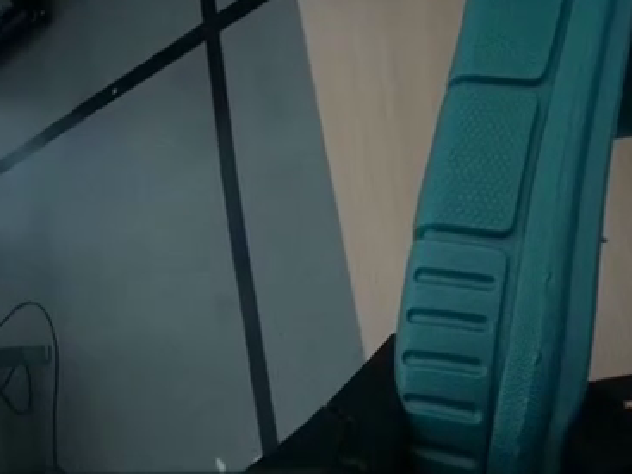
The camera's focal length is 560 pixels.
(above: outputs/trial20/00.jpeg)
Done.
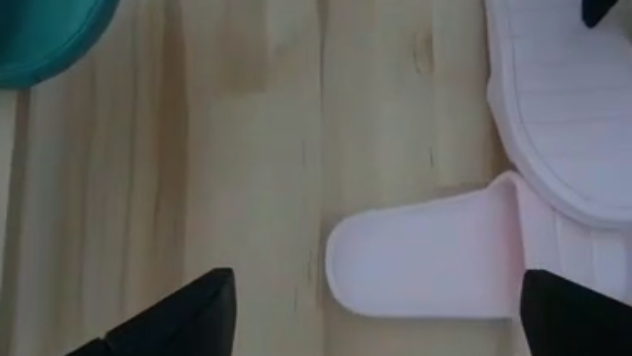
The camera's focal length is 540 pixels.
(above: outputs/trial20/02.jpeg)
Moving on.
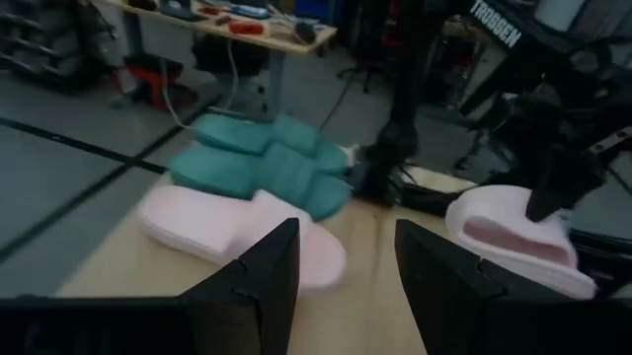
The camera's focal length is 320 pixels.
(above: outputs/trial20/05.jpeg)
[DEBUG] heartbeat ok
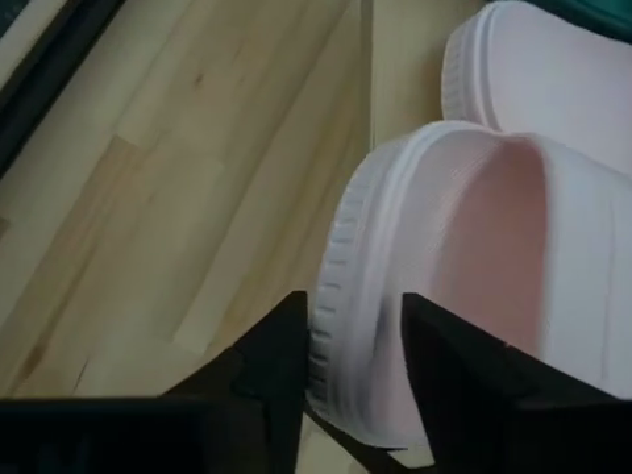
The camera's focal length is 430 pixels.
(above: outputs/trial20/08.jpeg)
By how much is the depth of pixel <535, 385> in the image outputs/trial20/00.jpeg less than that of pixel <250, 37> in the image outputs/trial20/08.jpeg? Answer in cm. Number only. 24.1
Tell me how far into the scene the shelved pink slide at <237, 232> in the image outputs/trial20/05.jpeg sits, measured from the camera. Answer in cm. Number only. 33.9
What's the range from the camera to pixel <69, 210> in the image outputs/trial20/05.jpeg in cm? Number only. 165.0
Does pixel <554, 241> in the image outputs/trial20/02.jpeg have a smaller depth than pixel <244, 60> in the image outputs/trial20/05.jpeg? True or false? true
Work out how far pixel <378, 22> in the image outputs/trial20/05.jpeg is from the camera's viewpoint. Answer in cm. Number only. 360.7
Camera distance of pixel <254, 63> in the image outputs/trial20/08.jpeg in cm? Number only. 30.7
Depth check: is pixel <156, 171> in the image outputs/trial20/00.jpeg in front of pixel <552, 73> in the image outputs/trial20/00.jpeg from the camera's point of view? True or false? false
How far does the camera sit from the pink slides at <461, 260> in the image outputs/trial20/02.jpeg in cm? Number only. 37.6
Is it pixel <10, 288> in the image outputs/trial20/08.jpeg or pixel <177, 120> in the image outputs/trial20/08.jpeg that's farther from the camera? pixel <177, 120> in the image outputs/trial20/08.jpeg
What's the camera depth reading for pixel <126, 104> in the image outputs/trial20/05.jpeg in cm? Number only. 246.0
